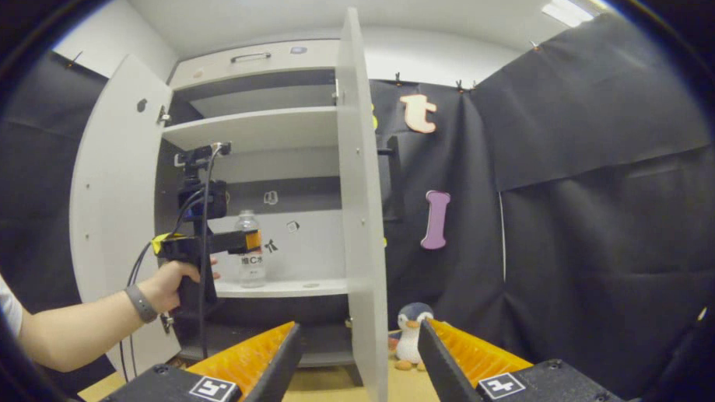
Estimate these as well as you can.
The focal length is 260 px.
distance camera to pixel (426, 233) (inches): 44.1
distance camera to pixel (384, 127) (inches): 46.5
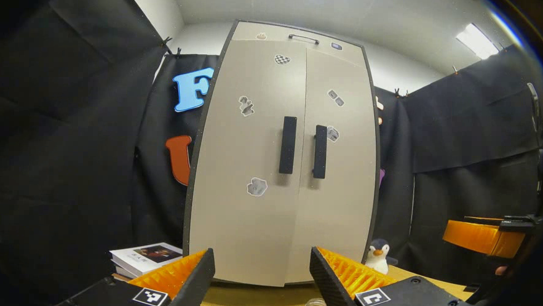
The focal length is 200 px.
distance camera to pixel (311, 126) (inches): 19.5
distance camera to pixel (224, 183) (inches): 16.4
